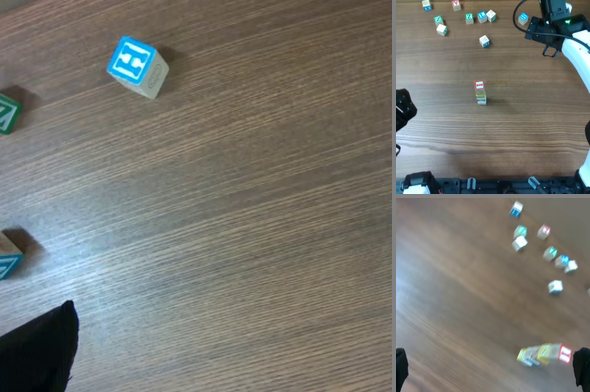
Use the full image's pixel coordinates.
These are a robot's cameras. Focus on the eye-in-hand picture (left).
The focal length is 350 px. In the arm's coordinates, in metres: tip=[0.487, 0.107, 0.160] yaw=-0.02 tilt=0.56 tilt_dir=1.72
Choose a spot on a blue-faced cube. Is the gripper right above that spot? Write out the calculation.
Blue-faced cube: pixel (135, 65)
Where the gripper would land: (273, 269)
Gap right in the picture ≈ -0.100 m
Gap up in the picture ≈ 0.149 m
Picture right, in the arm's axes = (cos(yaw), sin(yaw)) = (cos(-0.02), sin(-0.02)) = (1.000, -0.020)
Picture up, in the arm's axes = (-sin(yaw), cos(yaw)) = (0.020, 1.000)
Move = gap right × picture right + gap up × picture up = -0.100 × (1.000, -0.020) + 0.149 × (0.020, 1.000) = (-0.097, 0.151) m
Target = tip + move = (0.487, 0.107) + (-0.097, 0.151) = (0.390, 0.258) m
Distance to move = √((-0.097)² + 0.151²) = 0.179 m
Lined up (within 0.02 m)? 0.179 ≥ 0.02, so no
